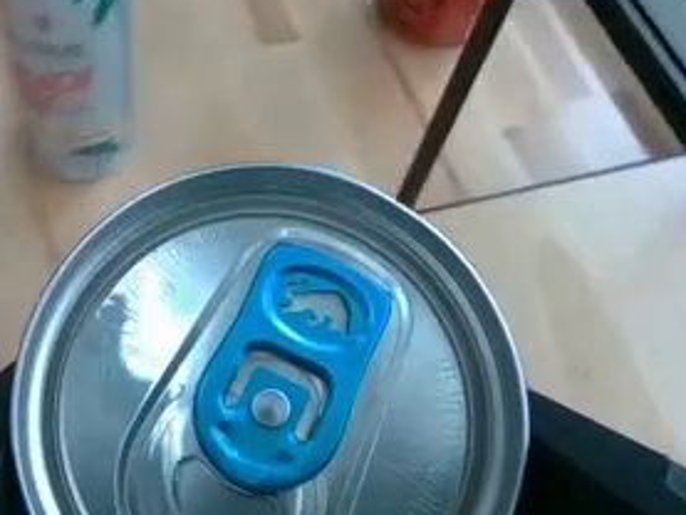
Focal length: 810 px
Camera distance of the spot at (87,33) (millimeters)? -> 304 mm from the camera.
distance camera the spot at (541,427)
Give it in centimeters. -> Around 8.7 cm.
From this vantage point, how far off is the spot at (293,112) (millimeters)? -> Maybe 440 mm.
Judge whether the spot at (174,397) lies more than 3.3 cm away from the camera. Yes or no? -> yes
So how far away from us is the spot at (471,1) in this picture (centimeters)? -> I'd say 44.6 cm.
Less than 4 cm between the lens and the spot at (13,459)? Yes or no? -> no
